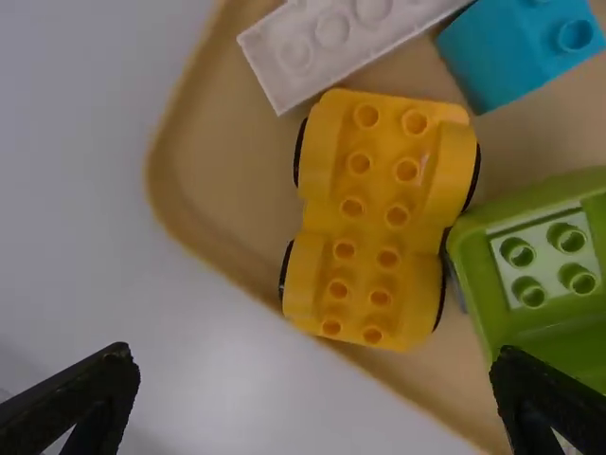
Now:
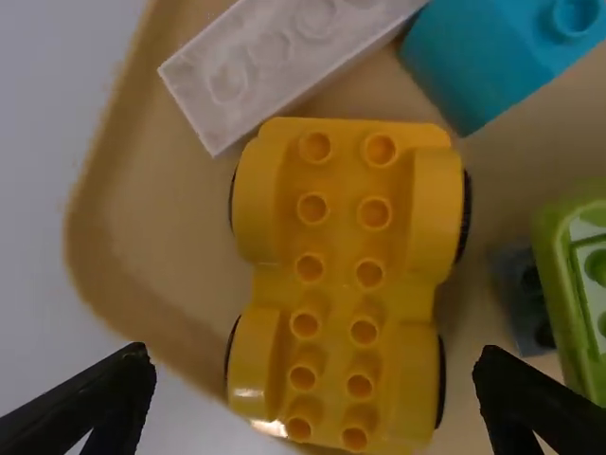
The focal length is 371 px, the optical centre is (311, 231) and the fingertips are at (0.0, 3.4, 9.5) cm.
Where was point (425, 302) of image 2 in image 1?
[435, 241]
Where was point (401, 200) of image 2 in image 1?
[427, 163]
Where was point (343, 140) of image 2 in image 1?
[388, 113]
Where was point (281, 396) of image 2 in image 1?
[321, 303]
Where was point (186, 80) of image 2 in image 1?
[259, 49]
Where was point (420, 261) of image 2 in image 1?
[436, 209]
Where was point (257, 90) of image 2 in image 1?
[319, 64]
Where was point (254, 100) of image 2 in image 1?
[316, 72]
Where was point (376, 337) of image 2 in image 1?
[396, 264]
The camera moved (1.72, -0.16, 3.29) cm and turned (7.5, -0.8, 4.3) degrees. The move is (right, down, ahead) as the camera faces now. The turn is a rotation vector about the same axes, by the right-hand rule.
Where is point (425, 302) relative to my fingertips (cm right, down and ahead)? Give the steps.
Match in image 1: (435, 241)
Lens distortion: small
With the camera's turn undone = (435, 241) rotated by (-7.5, 0.8, -4.3) degrees = (444, 280)
Disparity in y = 280 − 302 = -22 px
Pixels from centre = 280 − 231 = 49 px
Depth = (focal length × move down − pixels from centre × move ahead) ÷ disparity = (371 × (-0.16) − 49 × 3.29) ÷ (-22) = (-59.36 − 161.21) ÷ (-22) = -220.57 ÷ (-22) = 10.0 cm
Right of the camera = (x − centre x) × depth ÷ focal length = (425 − 311) × 10.0 ÷ 371 = 3.1 cm
Down from the camera = (y − centre y) × depth ÷ focal length = (302 − 231) × 10.0 ÷ 371 = 1.9 cm
From the fingertips = (right, down, depth) − fingertips = (3.1, 1.9, 10.0) − (0.0, 3.4, 9.5) = (3.1, -1.5, 0.5) cm
Between the fingers? maybe
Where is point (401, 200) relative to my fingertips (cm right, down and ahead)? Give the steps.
Match in image 1: (427, 163)
Lens distortion: small
With the camera's turn undone = (427, 163) rotated by (-7.5, 0.8, -4.3) degrees = (427, 204)
Disparity in x = 427 − 401 = 26 px
Pixels from centre = 427 − 311 = 116 px
Depth = (focal length × move right − pixels from centre × move ahead) ÷ disparity = (371 × 1.72 − 116 × 3.29) ÷ 26 = (638.12 − 381.64) ÷ 26 = 256.48 ÷ 26 = 9.9 cm
Right of the camera = (x − centre x) × depth ÷ focal length = (401 − 311) × 9.9 ÷ 371 = 2.4 cm
Down from the camera = (y − centre y) × depth ÷ focal length = (200 − 231) × 9.9 ÷ 371 = -0.8 cm
From the fingertips = (right, down, depth) − fingertips = (2.4, -0.8, 9.9) − (0.0, 3.4, 9.5) = (2.4, -4.2, 0.4) cm
Between the fingers? no
